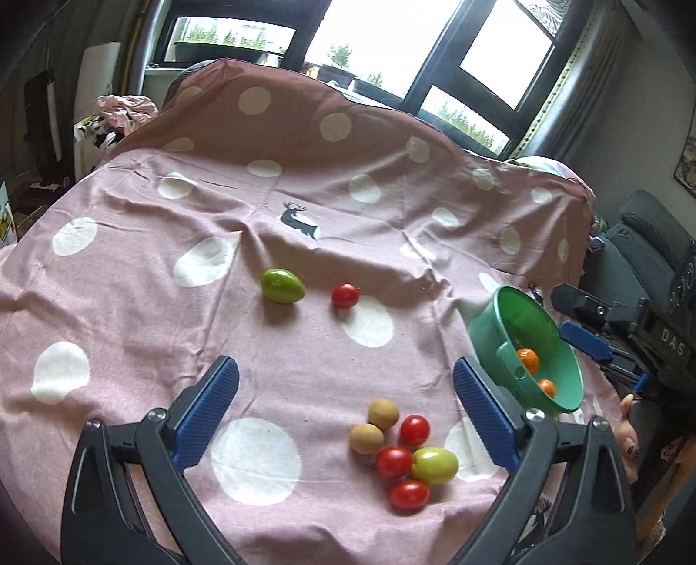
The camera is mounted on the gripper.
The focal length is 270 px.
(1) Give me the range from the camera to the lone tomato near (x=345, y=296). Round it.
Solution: It's 11 inches away.
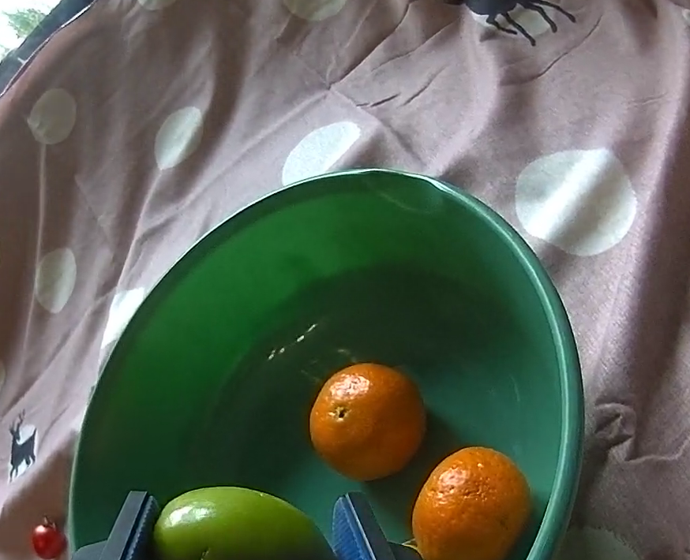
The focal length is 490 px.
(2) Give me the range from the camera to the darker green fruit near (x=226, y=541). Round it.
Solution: It's 4 inches away.
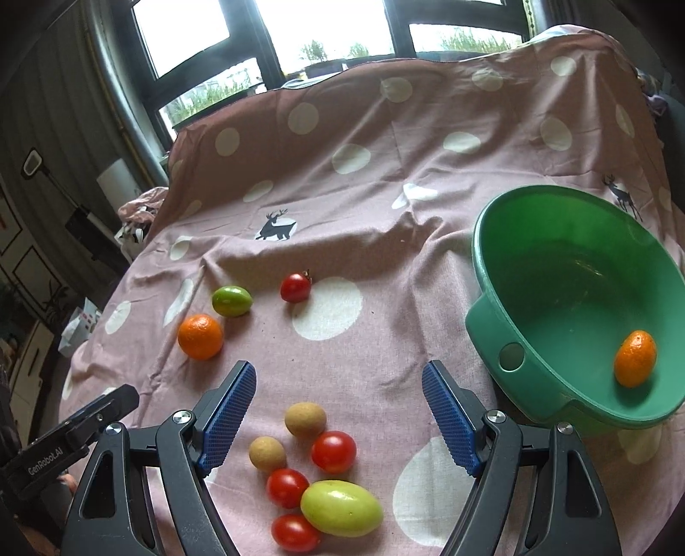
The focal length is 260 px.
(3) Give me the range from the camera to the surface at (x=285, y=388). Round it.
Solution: It's 8 inches away.
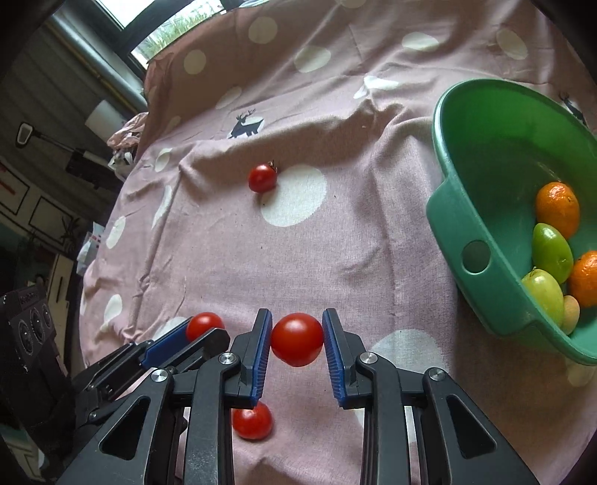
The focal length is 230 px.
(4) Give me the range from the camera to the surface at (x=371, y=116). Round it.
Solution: It's 7 inches away.
